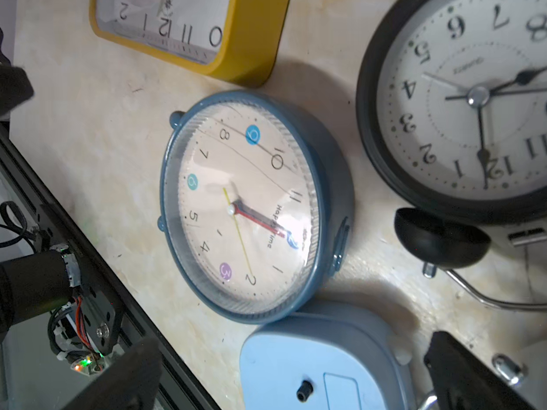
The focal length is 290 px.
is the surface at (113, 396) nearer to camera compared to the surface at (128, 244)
yes
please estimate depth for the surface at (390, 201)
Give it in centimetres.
15.3 centimeters
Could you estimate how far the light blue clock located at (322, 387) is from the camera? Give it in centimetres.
14.9 centimeters
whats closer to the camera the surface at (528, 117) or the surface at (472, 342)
the surface at (528, 117)
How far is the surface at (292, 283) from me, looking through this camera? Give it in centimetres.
15.7 centimeters
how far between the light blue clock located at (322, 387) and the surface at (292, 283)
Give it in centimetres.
4.8 centimeters
